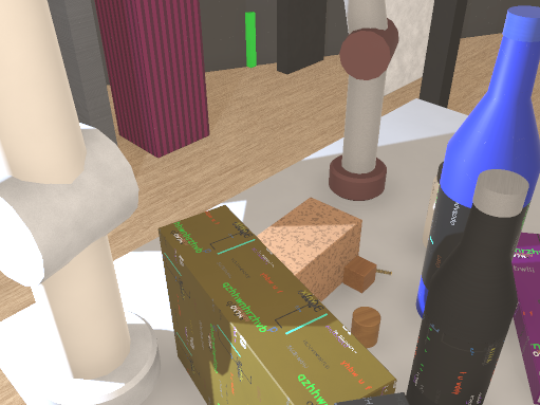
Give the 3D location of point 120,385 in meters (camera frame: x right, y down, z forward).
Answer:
(-0.125, 0.153, 0.465)

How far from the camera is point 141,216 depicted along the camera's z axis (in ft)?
7.598

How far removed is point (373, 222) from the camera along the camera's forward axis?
70.9 cm

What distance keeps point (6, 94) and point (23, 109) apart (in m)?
0.012

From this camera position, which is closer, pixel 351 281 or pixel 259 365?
pixel 259 365

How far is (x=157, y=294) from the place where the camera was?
60.5cm

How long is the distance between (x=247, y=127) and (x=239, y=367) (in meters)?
2.640

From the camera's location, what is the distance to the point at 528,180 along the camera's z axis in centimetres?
45.6

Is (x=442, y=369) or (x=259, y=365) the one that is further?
(x=442, y=369)

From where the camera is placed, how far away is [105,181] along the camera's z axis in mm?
393

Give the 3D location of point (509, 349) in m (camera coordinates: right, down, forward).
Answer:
(0.229, 0.140, 0.541)

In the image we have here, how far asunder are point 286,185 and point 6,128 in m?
0.480

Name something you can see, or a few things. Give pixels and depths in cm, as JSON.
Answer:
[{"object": "cube", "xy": [359, 274], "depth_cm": 59.3}, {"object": "bottle", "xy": [468, 312], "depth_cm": 38.7}, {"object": "box", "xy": [260, 343], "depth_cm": 34.7}, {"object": "cylinder", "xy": [366, 326], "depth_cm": 52.5}]

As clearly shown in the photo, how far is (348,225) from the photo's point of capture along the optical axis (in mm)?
588

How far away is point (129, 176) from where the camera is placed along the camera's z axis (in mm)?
411

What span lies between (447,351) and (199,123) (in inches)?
97.99

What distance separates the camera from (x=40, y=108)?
1.118ft
